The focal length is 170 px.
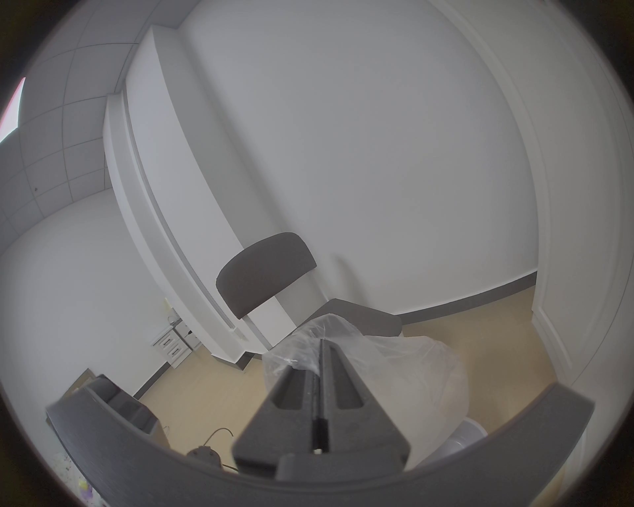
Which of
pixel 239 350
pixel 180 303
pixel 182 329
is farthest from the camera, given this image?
pixel 182 329

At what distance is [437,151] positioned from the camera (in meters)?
0.50

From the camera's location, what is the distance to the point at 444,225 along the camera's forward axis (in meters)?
0.61

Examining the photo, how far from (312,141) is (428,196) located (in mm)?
536

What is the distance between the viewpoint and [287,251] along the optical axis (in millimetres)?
664

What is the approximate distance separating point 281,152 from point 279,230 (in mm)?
399

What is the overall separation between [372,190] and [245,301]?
2.175 feet

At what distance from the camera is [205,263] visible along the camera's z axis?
87.7 cm

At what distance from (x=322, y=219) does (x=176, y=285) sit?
111.9 cm

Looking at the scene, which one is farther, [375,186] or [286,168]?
[286,168]

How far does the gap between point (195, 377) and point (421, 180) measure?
2.45m

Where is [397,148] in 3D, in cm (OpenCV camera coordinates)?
(31.1, -40.8, 55.7)

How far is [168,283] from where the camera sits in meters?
0.97

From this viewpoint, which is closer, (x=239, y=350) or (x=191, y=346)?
(x=239, y=350)

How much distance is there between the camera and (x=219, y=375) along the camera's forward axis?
4.012 feet

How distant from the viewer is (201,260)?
0.88m

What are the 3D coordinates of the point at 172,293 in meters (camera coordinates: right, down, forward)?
(-1.100, 0.296, 1.040)

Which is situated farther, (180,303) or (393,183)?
(180,303)

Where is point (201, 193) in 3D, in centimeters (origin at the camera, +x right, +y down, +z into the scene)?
(-51.2, -27.0, 64.4)

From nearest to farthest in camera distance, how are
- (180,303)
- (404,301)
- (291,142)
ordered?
(291,142)
(404,301)
(180,303)

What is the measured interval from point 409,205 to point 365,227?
0.713 ft

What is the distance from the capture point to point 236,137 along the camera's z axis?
75.7 centimetres

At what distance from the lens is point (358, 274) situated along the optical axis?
2.835 feet
